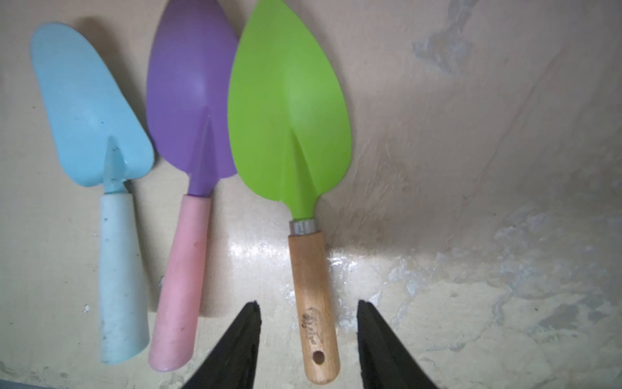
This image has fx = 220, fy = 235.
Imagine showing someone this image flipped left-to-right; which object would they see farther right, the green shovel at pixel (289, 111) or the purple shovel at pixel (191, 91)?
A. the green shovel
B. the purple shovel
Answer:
B
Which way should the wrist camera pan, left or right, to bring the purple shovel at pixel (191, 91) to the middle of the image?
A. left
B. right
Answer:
A
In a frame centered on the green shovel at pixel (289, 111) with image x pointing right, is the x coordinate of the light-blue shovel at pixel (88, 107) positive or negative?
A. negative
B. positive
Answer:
A
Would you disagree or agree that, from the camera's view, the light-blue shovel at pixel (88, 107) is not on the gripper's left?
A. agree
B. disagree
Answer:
B
